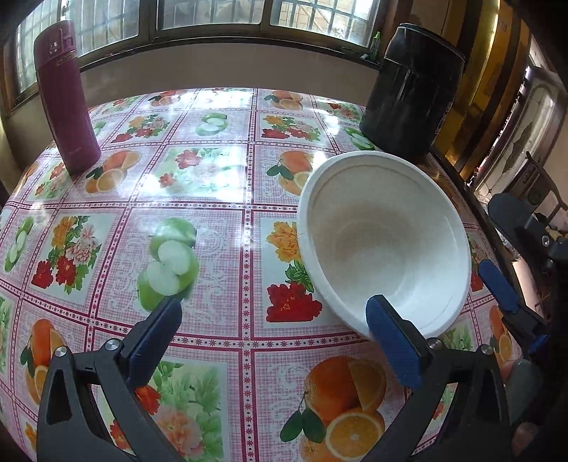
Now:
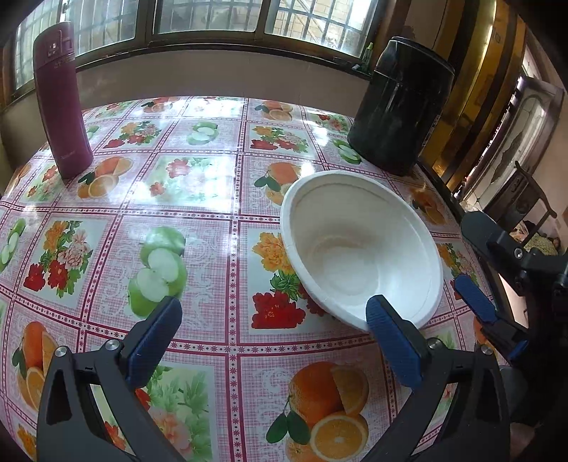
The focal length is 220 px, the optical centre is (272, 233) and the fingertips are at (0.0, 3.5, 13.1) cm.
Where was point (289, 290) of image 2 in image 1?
[305, 281]
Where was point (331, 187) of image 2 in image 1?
[356, 170]
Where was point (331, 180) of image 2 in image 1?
[357, 161]
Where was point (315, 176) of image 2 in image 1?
[340, 158]
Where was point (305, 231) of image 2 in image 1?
[325, 218]
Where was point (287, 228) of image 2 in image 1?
[304, 216]
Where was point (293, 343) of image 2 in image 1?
[309, 337]
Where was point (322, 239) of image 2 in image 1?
[344, 226]
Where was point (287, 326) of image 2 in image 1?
[303, 319]
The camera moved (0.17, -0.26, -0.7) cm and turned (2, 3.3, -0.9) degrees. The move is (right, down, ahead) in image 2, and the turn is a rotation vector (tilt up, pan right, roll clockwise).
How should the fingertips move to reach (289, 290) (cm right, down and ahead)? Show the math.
Same point in image 1: (305, 281)
Lens distortion: small
Corrected for the turn = (305, 281) rotated by (-2, -3.3, 0.9) degrees = (292, 289)
Shift in x = 292 − 289 = 3 px, too small to triangulate
Estimated depth ≈ 17.0 cm
Right of the camera ≈ 1.3 cm
Down from the camera ≈ 4.6 cm
Offset = (right, down, depth) − fingertips = (1.3, 4.6, 17.0) − (0.0, 3.5, 13.1) = (1.3, 1.1, 3.9) cm
Would closing now pinch that exact spot? no
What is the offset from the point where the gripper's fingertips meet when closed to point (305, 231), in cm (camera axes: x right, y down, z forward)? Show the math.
Same point in image 1: (325, 218)
Lens distortion: small
Corrected for the turn = (325, 218) rotated by (-2, -3.3, 0.9) degrees = (312, 227)
Shift in x = 312 − 305 = 7 px, too small to triangulate
Estimated depth ≈ 17.7 cm
Right of the camera = (x − centre x) × depth / focal length = (305 − 272) × 17.7 / 220 = 2.7 cm
Down from the camera = (y − centre y) × depth / focal length = (231 − 233) × 17.7 / 220 = -0.2 cm
Offset = (right, down, depth) − fingertips = (2.7, -0.2, 17.7) − (0.0, 3.5, 13.1) = (2.7, -3.7, 4.6) cm
Would closing now pinch that exact spot? no
